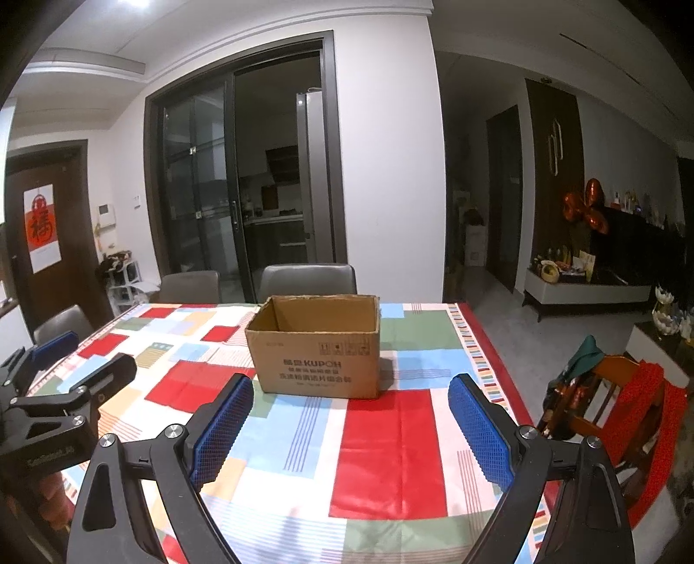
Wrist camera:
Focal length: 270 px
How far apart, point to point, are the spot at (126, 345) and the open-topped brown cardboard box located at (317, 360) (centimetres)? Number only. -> 73.5
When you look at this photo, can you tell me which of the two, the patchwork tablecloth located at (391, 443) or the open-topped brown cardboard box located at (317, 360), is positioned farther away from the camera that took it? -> open-topped brown cardboard box
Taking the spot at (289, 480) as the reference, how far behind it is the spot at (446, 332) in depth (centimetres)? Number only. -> 35.4
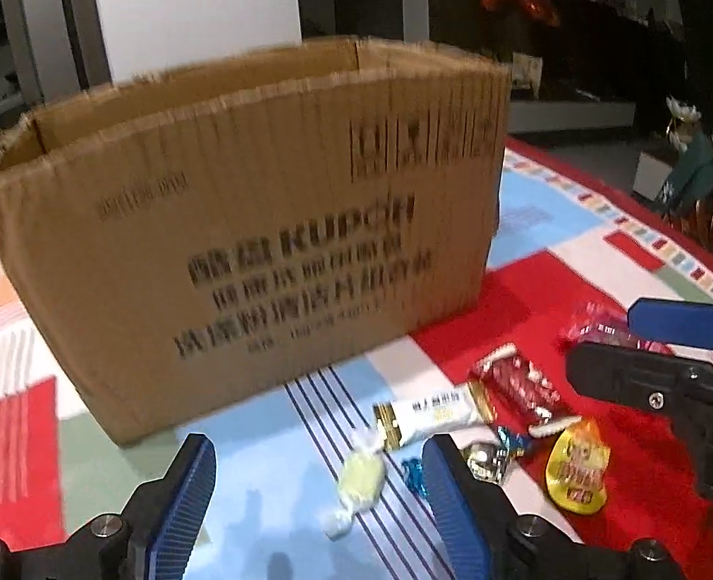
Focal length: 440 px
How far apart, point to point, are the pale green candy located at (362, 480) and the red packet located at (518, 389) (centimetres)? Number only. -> 8.9
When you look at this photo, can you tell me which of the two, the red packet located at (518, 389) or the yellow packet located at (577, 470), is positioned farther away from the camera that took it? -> red packet
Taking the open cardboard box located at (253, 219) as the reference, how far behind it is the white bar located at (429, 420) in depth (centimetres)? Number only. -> 3.9
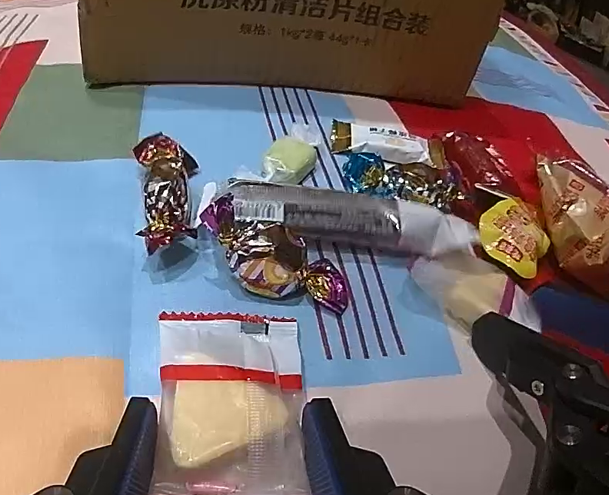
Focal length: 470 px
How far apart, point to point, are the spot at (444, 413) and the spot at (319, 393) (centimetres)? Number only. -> 4.2
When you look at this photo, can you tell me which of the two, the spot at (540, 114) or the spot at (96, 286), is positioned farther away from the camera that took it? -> spot at (540, 114)
